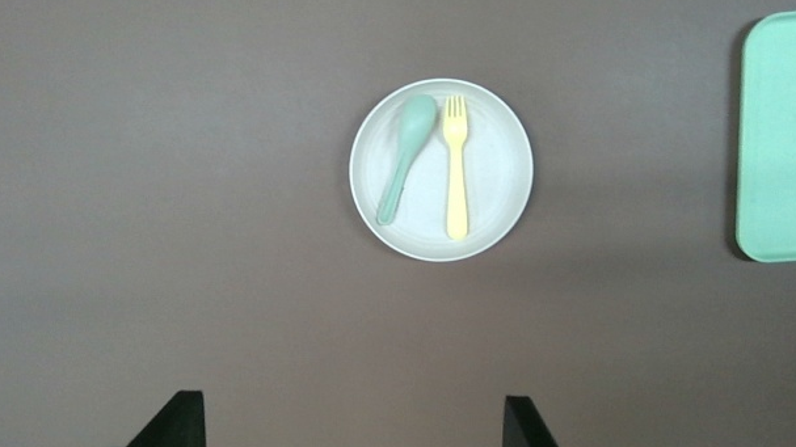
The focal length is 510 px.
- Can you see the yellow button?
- No.
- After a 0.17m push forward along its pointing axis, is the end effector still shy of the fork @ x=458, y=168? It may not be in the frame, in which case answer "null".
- Yes.
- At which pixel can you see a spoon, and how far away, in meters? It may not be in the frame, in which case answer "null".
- x=403, y=160, 0.570m
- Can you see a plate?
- Yes.
